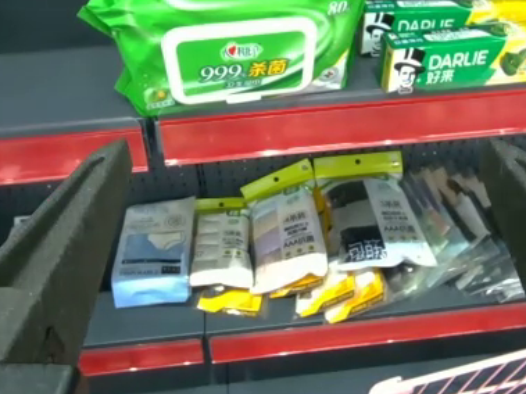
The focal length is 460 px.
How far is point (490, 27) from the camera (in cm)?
39.5
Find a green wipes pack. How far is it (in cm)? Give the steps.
Position in the image: (231, 33)
Opposite edges: (120, 48), (358, 18)
Size in the image = sqrt((358 - 120)^2 + (48 - 18)^2) = 240 px
True size: about 17.5 cm
Distance from the camera = focal length * true size / size in the image = 460 * 17.5 / 240 = 33.5 cm
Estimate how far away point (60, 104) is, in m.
0.41
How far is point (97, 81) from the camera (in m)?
0.43
